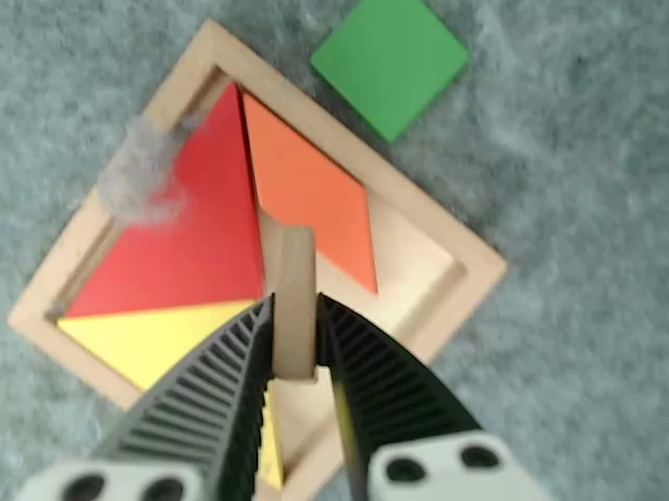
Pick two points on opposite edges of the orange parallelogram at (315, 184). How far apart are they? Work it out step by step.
Real size ≈ 2.4 cm
Endpoints: (285, 223), (334, 162)
Apparent size = √((334 - 285)² + (223 - 162)²) = 78 px
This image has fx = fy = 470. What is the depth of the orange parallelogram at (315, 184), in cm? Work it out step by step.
Distance from the camera = focal length × real size / apparent size = 470 × 2.4 / 78 = 14.5 cm
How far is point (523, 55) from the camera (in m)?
0.140
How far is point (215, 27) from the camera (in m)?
0.140
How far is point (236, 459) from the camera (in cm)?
8.2
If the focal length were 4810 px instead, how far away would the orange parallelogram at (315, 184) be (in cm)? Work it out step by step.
Distance from the camera = focal length × real size / apparent size = 4810 × 2.4 / 78 = 148.0 cm
